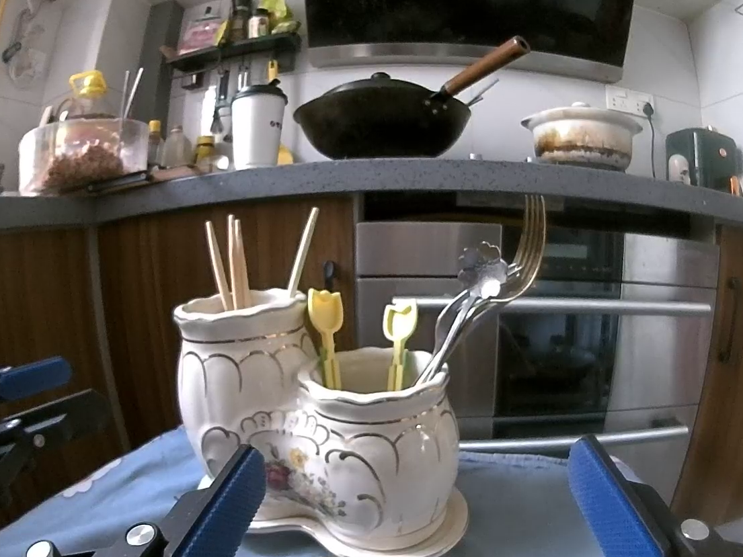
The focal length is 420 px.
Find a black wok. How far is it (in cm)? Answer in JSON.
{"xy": [379, 117], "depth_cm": 67.0}
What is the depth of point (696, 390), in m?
0.612
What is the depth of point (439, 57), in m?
0.965
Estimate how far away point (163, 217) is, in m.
0.541
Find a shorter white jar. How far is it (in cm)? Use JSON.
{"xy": [364, 459], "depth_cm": 18.9}
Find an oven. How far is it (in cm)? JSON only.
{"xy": [604, 347], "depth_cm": 59.5}
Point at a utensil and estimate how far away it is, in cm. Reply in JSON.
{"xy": [402, 317], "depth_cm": 25.8}
